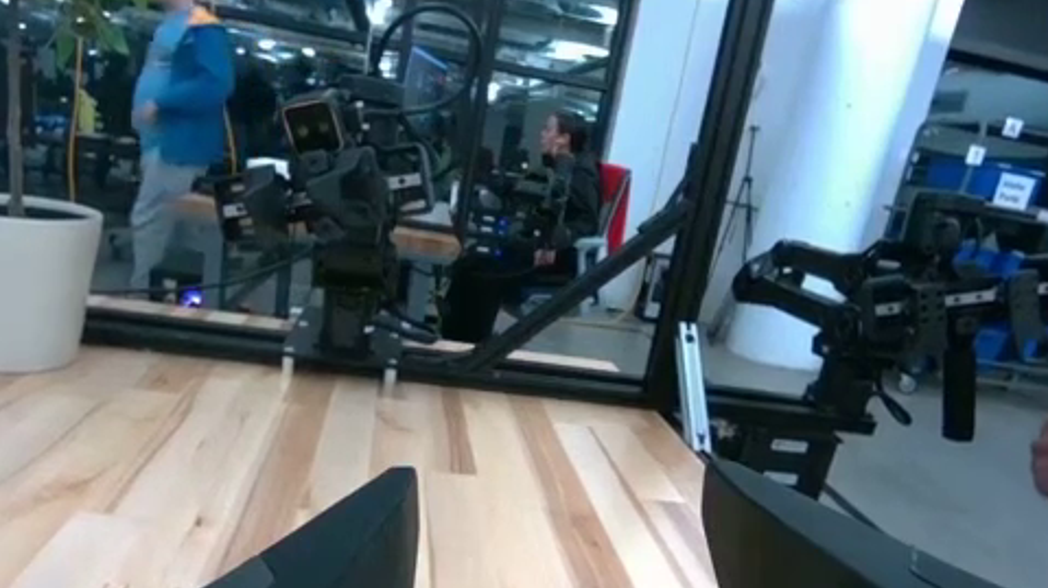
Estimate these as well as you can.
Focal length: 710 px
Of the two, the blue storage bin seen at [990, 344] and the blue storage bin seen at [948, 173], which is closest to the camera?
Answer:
the blue storage bin seen at [990, 344]
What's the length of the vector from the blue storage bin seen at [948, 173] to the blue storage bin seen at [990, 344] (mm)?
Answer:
3972 millimeters
